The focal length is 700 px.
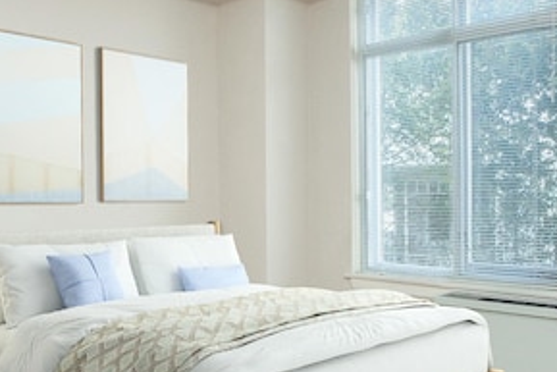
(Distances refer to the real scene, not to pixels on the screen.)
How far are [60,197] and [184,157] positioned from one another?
91cm

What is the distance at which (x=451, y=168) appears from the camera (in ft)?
14.0

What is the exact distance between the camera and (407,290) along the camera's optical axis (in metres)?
4.41

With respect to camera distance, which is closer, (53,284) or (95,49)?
(53,284)

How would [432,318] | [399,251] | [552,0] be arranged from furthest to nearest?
[399,251] → [552,0] → [432,318]

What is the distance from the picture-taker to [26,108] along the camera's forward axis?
3992 millimetres

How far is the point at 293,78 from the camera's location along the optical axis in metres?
4.91

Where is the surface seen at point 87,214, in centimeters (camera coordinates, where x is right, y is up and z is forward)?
(-113, -18, 425)

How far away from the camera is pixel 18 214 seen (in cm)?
397

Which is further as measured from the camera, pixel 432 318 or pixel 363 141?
pixel 363 141

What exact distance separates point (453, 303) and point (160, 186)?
6.55ft

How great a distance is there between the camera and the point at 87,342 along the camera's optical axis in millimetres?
2629

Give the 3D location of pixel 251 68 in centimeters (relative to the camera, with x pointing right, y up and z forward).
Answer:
(-17, 78, 478)

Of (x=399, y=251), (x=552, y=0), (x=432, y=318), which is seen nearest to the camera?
(x=432, y=318)

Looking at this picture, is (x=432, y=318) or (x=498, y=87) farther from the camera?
(x=498, y=87)

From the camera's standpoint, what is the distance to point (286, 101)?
15.9 feet

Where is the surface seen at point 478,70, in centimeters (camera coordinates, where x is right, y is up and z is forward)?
(120, 69, 417)

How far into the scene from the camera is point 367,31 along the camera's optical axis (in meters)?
4.75

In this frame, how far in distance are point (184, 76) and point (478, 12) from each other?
193 cm

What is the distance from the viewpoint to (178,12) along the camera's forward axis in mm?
4769

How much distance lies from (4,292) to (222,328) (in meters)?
1.35

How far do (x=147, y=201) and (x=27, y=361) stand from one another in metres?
1.86

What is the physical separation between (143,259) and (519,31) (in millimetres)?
2461
